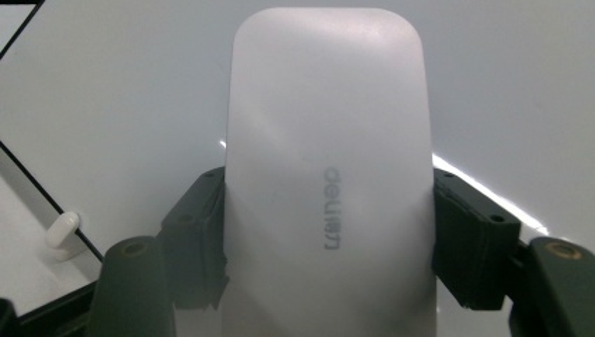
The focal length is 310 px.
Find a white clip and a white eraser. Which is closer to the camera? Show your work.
White clip: pixel (65, 243), depth ≈ 17.5 cm
White eraser: pixel (329, 179), depth ≈ 8.3 cm
Compare the depths: 8.3 < 17.5
Closer: white eraser
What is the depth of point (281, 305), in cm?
8.1
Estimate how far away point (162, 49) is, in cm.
18.1
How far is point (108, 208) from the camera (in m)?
0.17
